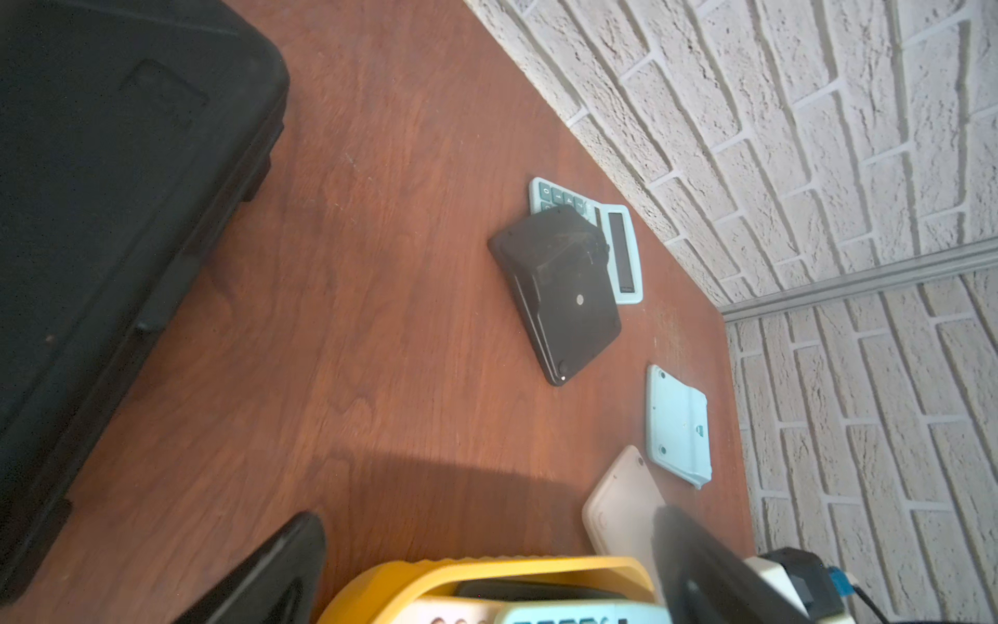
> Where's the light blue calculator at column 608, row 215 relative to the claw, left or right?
Right.
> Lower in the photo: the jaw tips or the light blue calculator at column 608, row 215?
The jaw tips.
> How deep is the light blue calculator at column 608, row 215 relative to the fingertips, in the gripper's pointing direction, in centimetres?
37 centimetres.
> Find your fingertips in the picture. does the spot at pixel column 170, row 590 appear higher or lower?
Lower.
